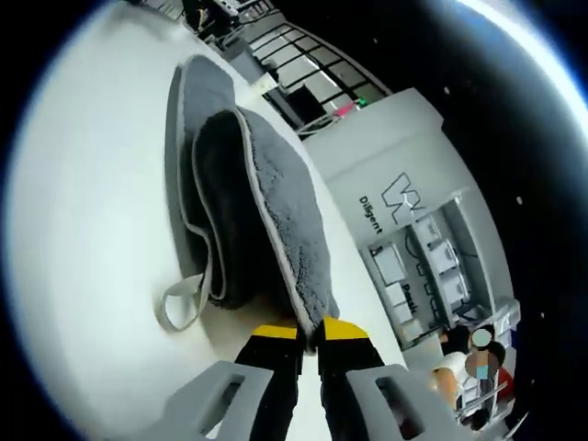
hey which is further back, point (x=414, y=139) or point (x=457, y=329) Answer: Point (x=414, y=139)
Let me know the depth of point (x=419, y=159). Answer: 2.19 m
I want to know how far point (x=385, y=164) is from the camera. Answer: 2.36 m
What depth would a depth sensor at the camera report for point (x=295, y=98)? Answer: 3.19 m
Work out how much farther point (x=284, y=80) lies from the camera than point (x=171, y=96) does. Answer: 3.37 m
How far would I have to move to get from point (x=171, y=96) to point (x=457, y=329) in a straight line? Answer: 2.20 m
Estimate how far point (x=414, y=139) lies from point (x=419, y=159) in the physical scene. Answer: 0.31 m
